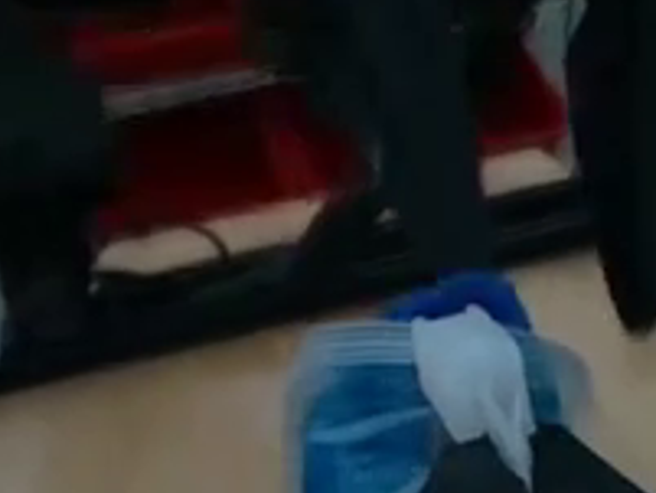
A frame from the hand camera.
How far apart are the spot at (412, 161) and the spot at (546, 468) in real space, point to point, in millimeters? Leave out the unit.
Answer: 79
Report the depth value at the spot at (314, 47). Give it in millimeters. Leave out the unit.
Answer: 190
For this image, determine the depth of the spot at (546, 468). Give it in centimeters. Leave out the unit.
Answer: 9.0
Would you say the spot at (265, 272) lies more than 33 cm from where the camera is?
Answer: yes
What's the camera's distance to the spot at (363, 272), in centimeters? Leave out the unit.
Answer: 61.0
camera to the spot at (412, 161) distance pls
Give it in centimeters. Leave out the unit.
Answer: 16.2
